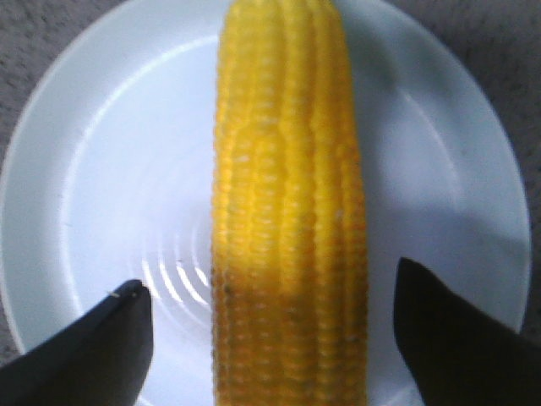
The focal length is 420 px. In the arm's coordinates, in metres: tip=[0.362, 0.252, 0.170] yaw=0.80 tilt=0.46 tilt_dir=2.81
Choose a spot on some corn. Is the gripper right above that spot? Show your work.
Corn: pixel (290, 288)
Spot straight below the gripper: (278, 307)
Offset right in the image ≈ 0.006 m
Offset up in the image ≈ 0.008 m
Image right, in the arm's axes = (cos(yaw), sin(yaw)) = (cos(0.80), sin(0.80)) = (0.697, 0.717)
Image up, in the arm's axes = (-sin(yaw), cos(yaw)) = (-0.717, 0.697)
Move = offset right × image right + offset up × image up = 0.006 × (0.697, 0.717) + 0.008 × (-0.717, 0.697) = (-0.002, 0.010) m
Goal = tip + move = (0.362, 0.252) + (-0.002, 0.010) = (0.360, 0.262) m
Length of the move = √((-0.002)² + 0.010²) = 0.010 m
Lined up (within 0.02 m)? 0.010 < 0.02, so yes
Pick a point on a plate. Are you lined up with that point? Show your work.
Plate: pixel (107, 175)
Spot straight below the gripper: (278, 307)
Offset right in the image ≈ -0.074 m
Offset up in the image ≈ 0.044 m
Image right, in the arm's axes = (cos(yaw), sin(yaw)) = (cos(0.80), sin(0.80)) = (0.697, 0.717)
Image up, in the arm's axes = (-sin(yaw), cos(yaw)) = (-0.717, 0.697)
Move = offset right × image right + offset up × image up = -0.074 × (0.697, 0.717) + 0.044 × (-0.717, 0.697) = (-0.083, -0.022) m
Goal = tip + move = (0.362, 0.252) + (-0.083, -0.022) = (0.279, 0.230) m
Length of the move = √((-0.083)² + (-0.022)²) = 0.086 m
Lined up (within 0.02 m)? 0.086 ≥ 0.02, so no
